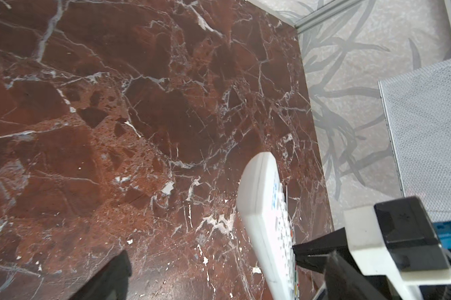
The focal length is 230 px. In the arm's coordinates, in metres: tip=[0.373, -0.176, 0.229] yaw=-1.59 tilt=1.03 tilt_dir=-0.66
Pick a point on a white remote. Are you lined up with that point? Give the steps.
White remote: pixel (262, 210)
Where the gripper would land if it went straight down: (78, 234)
Offset right in the picture ≈ 0.033 m
Offset up in the picture ≈ 0.023 m
Picture right, in the arm's axes = (cos(yaw), sin(yaw)) = (cos(-1.59), sin(-1.59)) = (-0.019, -1.000)
Picture up, in the arm's axes = (-sin(yaw), cos(yaw)) = (1.000, -0.019)
Move = offset right × picture right + offset up × picture up = 0.033 × (-0.019, -1.000) + 0.023 × (1.000, -0.019) = (0.022, -0.033) m
Goal = tip + move = (0.373, -0.176) + (0.022, -0.033) = (0.395, -0.209) m
Length of the move = √(0.022² + (-0.033)²) = 0.040 m
Lined up (within 0.02 m)? 0.040 ≥ 0.02, so no
